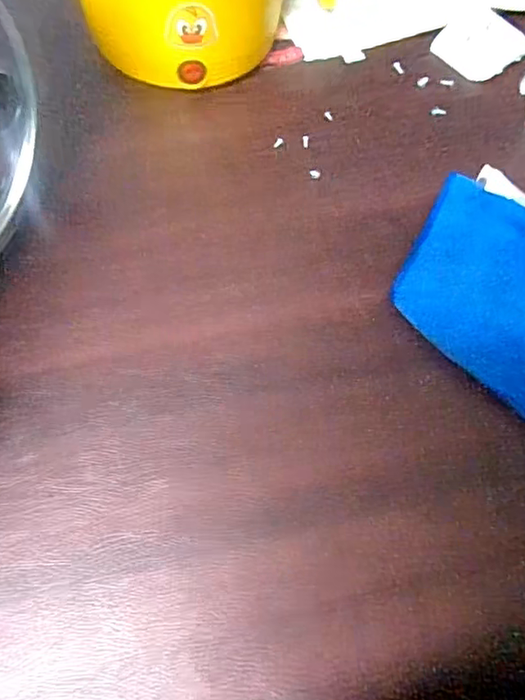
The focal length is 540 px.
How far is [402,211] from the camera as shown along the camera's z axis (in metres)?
0.418

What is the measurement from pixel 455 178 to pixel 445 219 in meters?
0.037

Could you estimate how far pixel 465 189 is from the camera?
0.395 metres

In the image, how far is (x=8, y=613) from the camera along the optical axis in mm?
289

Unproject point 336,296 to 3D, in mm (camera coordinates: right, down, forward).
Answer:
(52, -38, 385)

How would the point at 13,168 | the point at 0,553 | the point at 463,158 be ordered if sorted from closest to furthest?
the point at 0,553
the point at 13,168
the point at 463,158

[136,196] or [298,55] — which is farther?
[298,55]

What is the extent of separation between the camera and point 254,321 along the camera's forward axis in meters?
0.377

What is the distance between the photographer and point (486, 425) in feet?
1.164

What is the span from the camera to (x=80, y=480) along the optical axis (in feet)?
1.057

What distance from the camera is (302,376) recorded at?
14.21 inches

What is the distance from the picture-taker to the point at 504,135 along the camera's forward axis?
1.510 feet

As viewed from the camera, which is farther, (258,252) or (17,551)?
(258,252)

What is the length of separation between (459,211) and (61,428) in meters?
0.308

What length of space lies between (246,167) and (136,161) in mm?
86

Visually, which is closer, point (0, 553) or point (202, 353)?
point (0, 553)

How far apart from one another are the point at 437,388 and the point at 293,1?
37.0 centimetres

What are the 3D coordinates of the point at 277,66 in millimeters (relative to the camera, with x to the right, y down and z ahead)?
(13, -244, 467)

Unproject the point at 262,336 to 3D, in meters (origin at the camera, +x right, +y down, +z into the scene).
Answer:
(0.000, -0.010, 0.372)

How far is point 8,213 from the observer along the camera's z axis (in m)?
0.358

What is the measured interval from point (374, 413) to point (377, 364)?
34mm

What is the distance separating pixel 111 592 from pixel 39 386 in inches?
5.18

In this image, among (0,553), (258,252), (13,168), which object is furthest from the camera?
(258,252)
